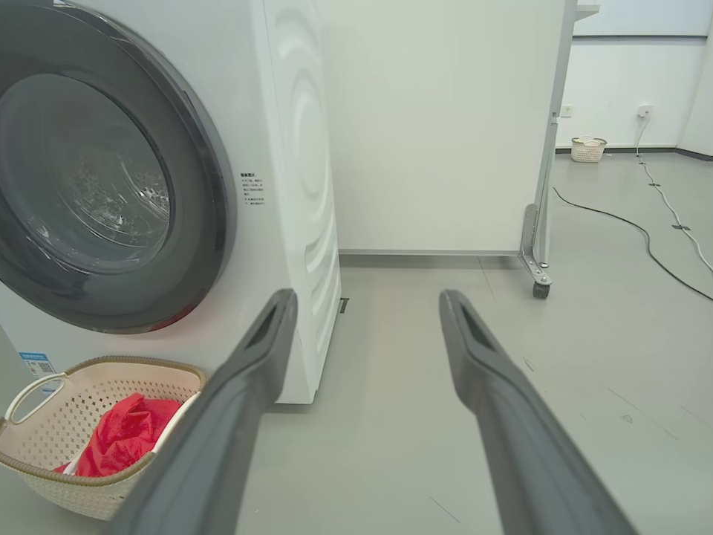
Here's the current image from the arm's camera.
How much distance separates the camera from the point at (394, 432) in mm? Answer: 620
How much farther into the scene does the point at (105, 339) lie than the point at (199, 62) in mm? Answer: 202
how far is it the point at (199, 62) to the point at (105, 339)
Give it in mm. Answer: 489
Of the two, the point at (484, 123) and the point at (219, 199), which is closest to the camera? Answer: point at (219, 199)
